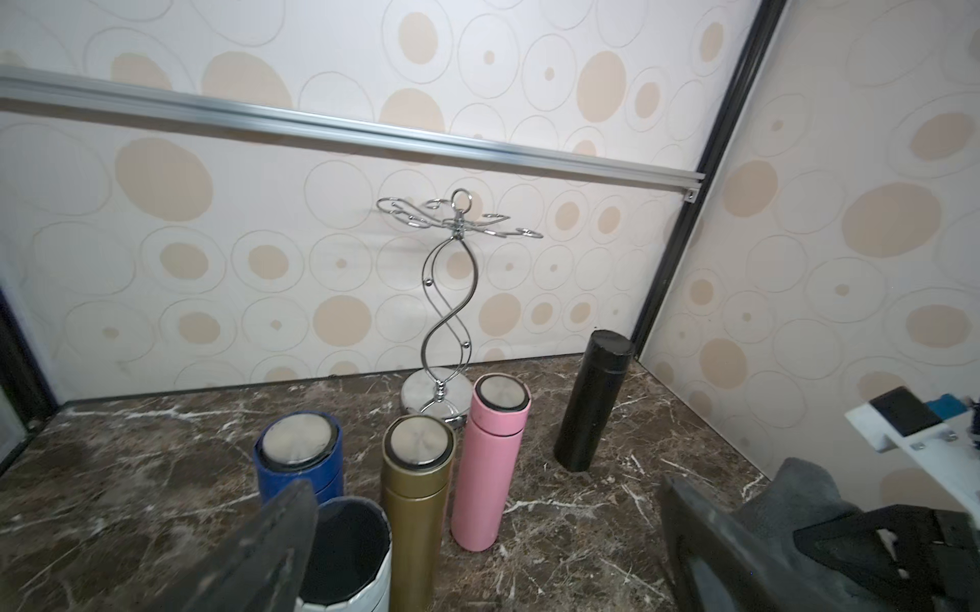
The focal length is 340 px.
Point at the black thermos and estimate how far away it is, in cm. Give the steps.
Position in the image: (596, 408)
Opposite edges: (570, 471), (615, 332)
Apparent span = √((615 − 570)² + (471 − 332)²) = 146 px
True span ≈ 23.0 cm
Depth = focal length × true span ÷ apparent span = 340 × 23.0 ÷ 146 = 53.6 cm
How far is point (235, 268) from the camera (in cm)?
55.3
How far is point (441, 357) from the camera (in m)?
0.771
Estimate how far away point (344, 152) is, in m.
0.534
